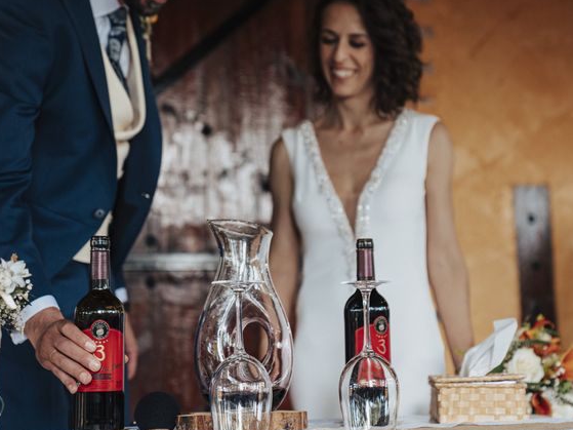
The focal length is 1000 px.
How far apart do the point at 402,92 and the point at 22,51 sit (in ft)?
3.70

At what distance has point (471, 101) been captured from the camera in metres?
3.66

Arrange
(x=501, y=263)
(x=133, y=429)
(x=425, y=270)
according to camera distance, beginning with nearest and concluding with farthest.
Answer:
(x=133, y=429)
(x=425, y=270)
(x=501, y=263)

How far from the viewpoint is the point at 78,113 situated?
2.14 meters

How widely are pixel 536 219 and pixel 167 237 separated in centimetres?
134

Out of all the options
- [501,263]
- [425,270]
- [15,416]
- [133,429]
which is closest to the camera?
[133,429]

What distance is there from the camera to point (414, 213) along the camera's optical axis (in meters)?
2.59

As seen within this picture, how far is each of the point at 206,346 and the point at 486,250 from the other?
2203 mm

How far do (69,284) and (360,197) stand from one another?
0.83m

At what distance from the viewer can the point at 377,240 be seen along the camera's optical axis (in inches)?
102

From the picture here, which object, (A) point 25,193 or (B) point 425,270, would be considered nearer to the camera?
(A) point 25,193

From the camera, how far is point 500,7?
3.72 meters

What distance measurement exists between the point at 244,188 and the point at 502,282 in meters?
1.00

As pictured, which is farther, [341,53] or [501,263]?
[501,263]

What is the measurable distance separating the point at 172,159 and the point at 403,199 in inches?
51.3

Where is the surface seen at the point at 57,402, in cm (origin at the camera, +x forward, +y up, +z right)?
(210, -39, -48)

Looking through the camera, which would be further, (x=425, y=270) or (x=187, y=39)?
(x=187, y=39)

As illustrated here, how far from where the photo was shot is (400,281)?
2575mm

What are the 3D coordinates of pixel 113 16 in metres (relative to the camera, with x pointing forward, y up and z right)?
(2.36, 0.47, -0.41)

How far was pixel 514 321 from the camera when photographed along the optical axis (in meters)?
1.86

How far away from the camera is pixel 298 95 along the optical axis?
377 cm

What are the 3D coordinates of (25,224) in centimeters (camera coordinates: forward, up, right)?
(186, -2, -49)

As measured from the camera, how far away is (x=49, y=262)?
207 centimetres
